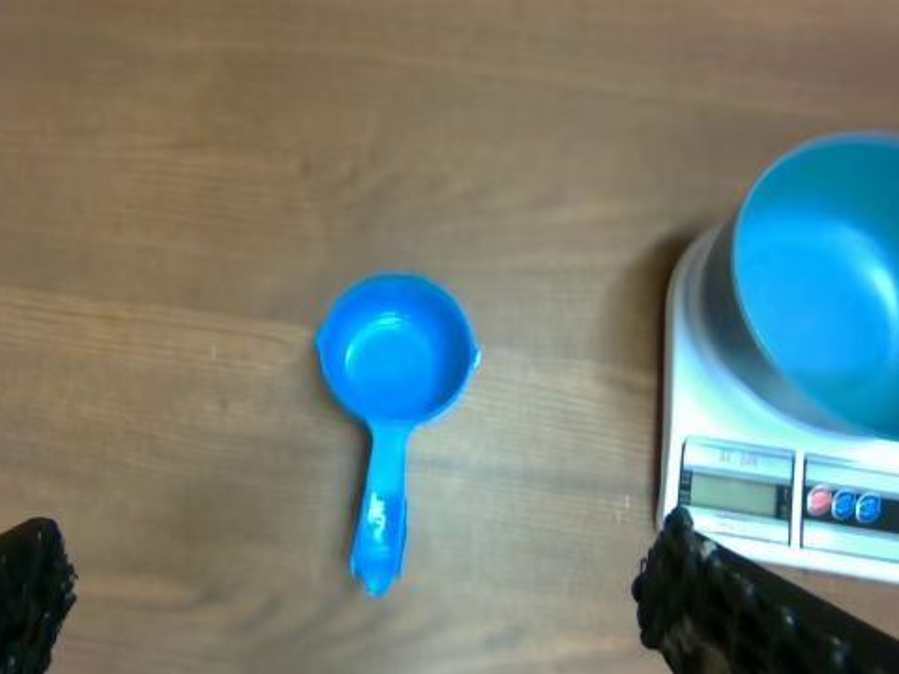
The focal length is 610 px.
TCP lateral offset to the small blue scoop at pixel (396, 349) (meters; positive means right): 0.018
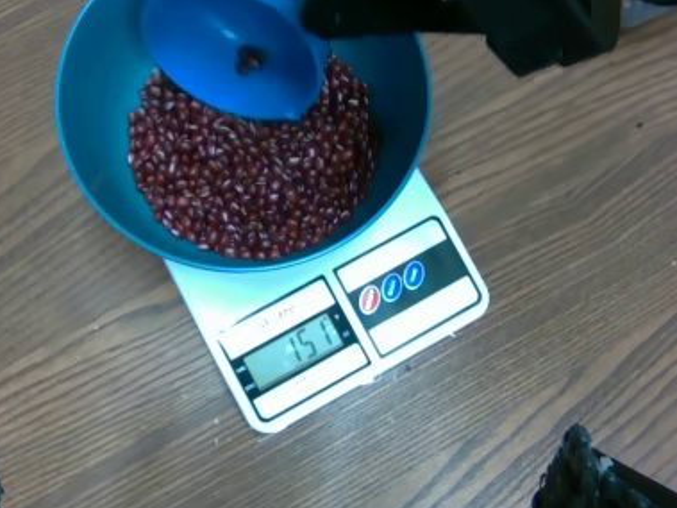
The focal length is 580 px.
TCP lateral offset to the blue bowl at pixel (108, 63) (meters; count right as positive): -0.085
